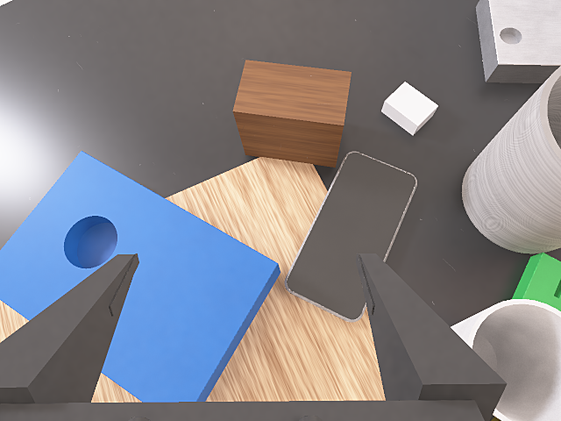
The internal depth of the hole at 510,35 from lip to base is 0.3 in.
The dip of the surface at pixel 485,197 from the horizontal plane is 89 deg.
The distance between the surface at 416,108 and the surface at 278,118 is 5.9 in.
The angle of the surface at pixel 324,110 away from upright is 90 deg.
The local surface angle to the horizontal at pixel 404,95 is 0 deg.
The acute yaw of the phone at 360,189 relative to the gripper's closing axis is 63 deg.
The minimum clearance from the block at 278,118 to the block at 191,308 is 3.3 in.
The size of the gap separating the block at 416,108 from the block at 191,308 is 7.5 in.
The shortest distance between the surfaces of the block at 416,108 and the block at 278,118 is 1.7 in.
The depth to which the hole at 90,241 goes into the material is 0.8 in.
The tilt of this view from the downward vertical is 19 deg.
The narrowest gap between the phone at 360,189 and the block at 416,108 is 1.7 in.
